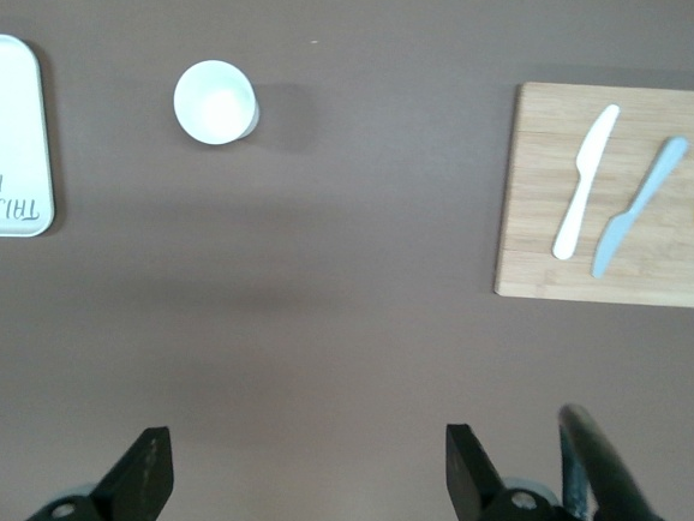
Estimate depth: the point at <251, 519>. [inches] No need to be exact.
24 inches.
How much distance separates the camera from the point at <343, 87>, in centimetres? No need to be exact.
51 centimetres.
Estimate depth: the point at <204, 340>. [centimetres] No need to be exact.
57 centimetres.
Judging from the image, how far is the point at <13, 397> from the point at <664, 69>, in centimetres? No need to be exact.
87 centimetres.
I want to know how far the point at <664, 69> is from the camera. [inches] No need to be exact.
20 inches.
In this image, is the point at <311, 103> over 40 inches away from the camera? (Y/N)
N.
